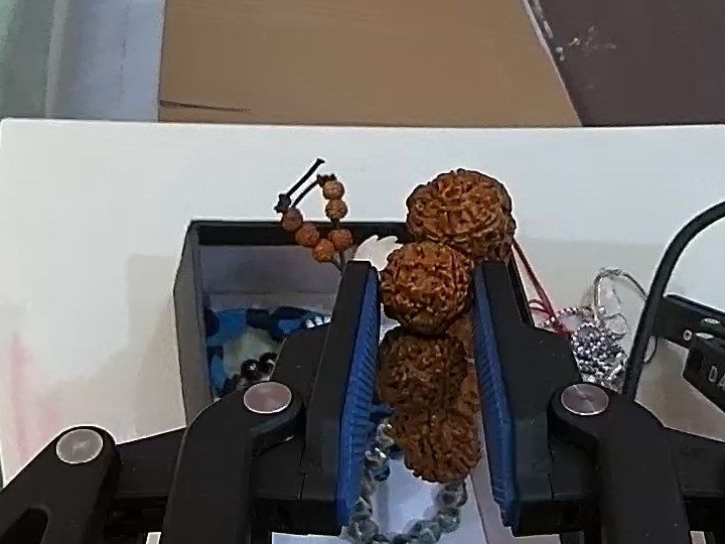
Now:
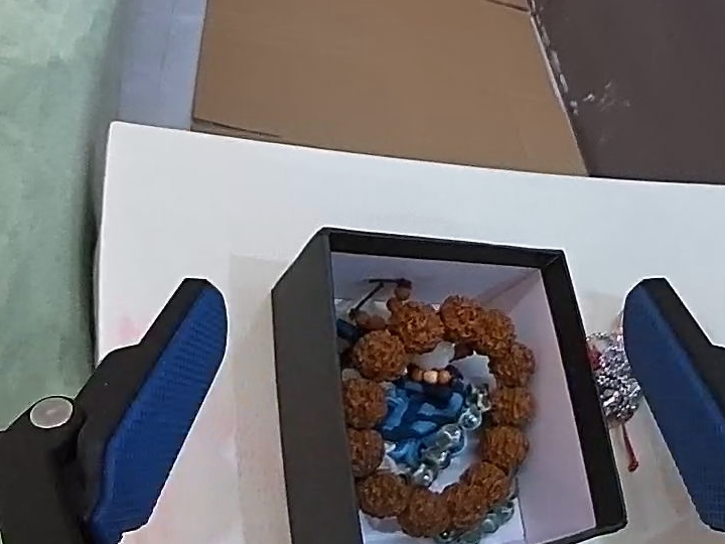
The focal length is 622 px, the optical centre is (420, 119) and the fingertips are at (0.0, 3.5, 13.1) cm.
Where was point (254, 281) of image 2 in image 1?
[154, 282]
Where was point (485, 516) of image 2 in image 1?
[434, 531]
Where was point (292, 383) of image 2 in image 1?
[190, 396]
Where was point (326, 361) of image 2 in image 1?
[202, 376]
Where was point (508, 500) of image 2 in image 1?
[454, 508]
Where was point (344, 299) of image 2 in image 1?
[238, 294]
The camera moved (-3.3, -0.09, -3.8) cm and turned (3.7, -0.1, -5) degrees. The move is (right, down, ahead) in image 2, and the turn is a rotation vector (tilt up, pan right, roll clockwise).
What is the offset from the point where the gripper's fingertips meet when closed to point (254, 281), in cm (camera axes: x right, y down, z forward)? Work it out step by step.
In image 1: (154, 282)
Lens distortion: too large to triangulate
Depth by eye: about 23.2 cm
Right of the camera: about -6.5 cm
Down from the camera: about 6.4 cm
Offset = (right, down, depth) - fingertips = (-6.5, 6.4, 23.2) - (0.0, 3.5, 13.1) = (-6.5, 2.9, 10.1) cm
Between the fingers? no
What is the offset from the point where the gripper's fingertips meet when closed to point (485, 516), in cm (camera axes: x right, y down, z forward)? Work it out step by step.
In image 1: (434, 531)
Lens distortion: too large to triangulate
Depth by eye: about 19.3 cm
Right of the camera: about 2.4 cm
Down from the camera: about 14.5 cm
Offset = (right, down, depth) - fingertips = (2.4, 14.5, 19.3) - (0.0, 3.5, 13.1) = (2.4, 11.0, 6.2) cm
Between the fingers? no
